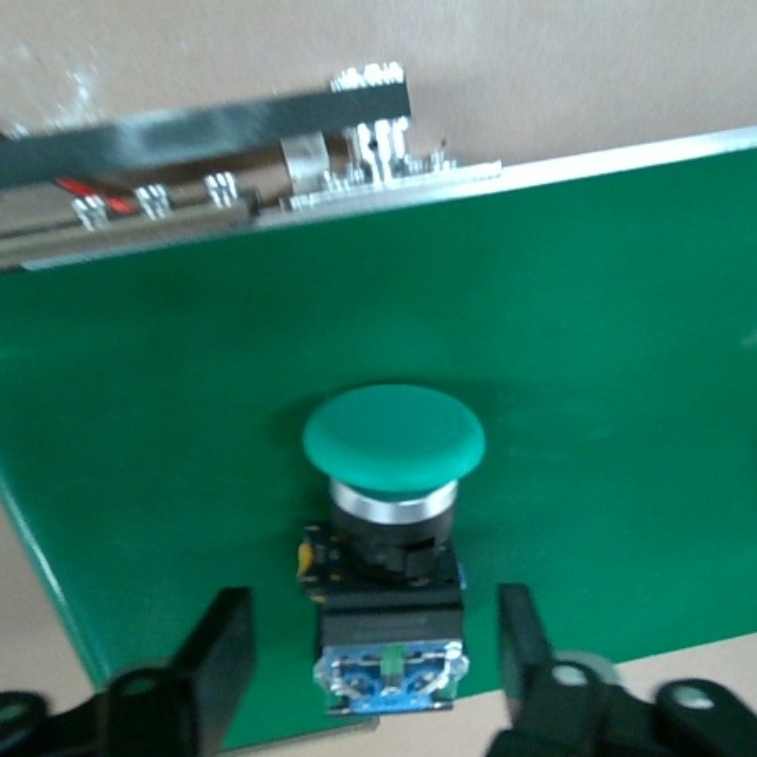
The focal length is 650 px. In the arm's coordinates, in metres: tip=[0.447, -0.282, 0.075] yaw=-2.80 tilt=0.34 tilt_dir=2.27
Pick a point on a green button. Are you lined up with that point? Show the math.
Green button: pixel (395, 433)
Going straight down, the gripper lands at: (375, 616)
Error right in the picture ≈ 0.007 m
Error up in the picture ≈ 0.052 m
Picture right, in the arm's axes = (cos(yaw), sin(yaw)) = (cos(-2.80), sin(-2.80)) = (-0.942, -0.335)
Picture up, in the arm's axes = (-sin(yaw), cos(yaw)) = (0.335, -0.942)
Move = error right × picture right + error up × picture up = 0.007 × (-0.942, -0.335) + 0.052 × (0.335, -0.942) = (0.011, -0.051) m
Goal = tip + move = (0.447, -0.282) + (0.011, -0.051) = (0.458, -0.333) m
Distance to move = √(0.011² + (-0.051)²) = 0.052 m
Lined up (within 0.02 m)? 0.052 ≥ 0.02, so no
